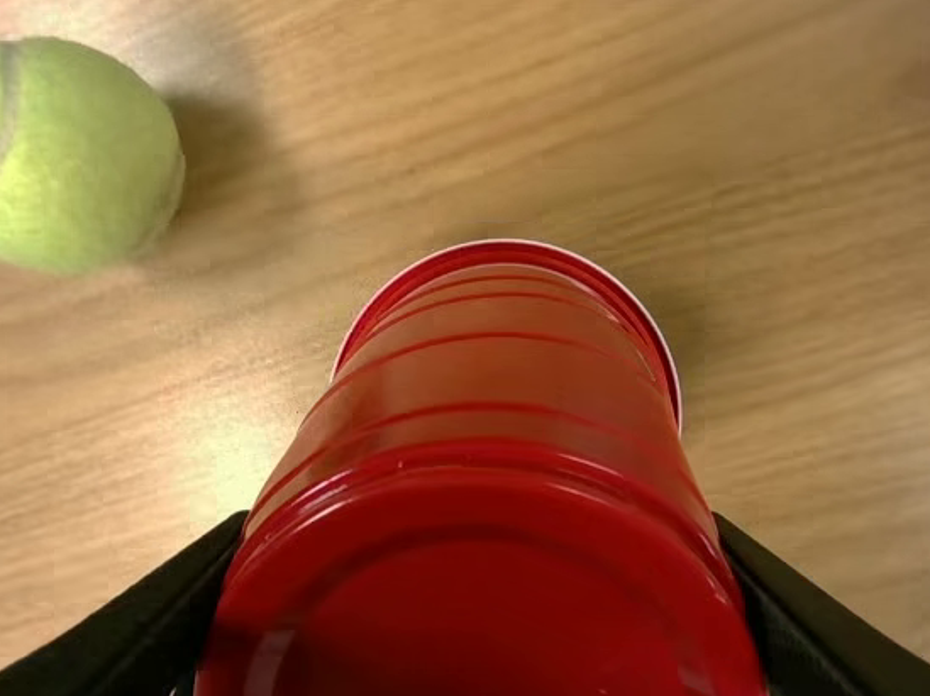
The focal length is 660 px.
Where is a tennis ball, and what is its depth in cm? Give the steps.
Pixel: (65, 160)
Endpoints: (64, 41), (64, 273)
Span in pixels = 273 - 41 = 232 px
Physical span ≈ 6.2 cm
Depth = focal length × physical span / span in pixels = 660 × 6.2 / 232 = 17.6 cm
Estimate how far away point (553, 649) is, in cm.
6.9
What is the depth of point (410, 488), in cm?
6.5
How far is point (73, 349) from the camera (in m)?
0.229
